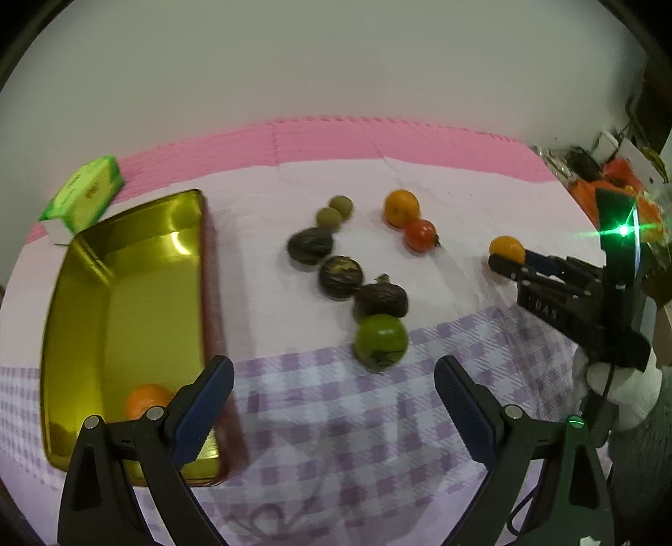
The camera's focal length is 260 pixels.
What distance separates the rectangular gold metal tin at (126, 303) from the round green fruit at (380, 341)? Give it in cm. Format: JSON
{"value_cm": 23.1}
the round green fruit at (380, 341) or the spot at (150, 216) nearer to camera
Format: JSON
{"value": "round green fruit at (380, 341)"}
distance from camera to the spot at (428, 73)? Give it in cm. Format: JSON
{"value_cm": 33.6}
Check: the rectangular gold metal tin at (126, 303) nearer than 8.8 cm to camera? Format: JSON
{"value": false}
